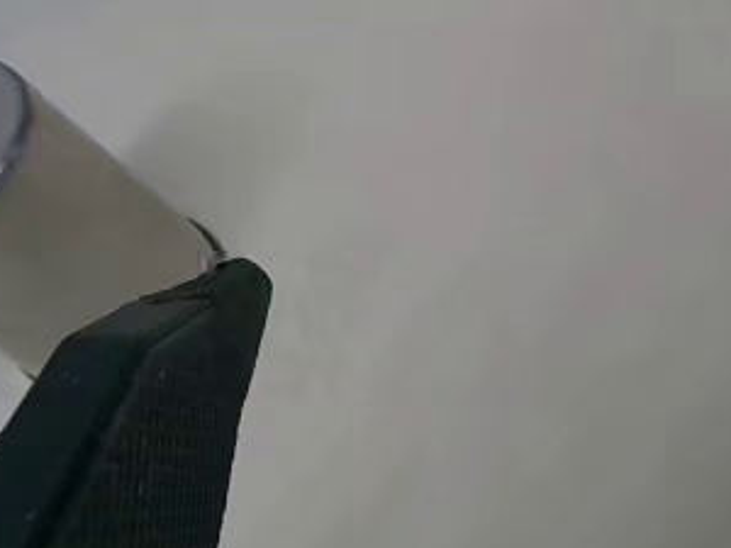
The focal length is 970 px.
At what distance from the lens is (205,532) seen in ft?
0.287

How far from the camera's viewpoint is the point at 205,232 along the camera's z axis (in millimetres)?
286

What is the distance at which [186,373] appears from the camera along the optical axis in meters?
0.083

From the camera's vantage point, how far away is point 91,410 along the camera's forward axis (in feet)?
0.233

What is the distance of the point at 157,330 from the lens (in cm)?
8.1

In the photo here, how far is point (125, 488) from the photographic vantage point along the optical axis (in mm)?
71

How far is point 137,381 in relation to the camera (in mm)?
74

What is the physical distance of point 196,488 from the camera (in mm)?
85
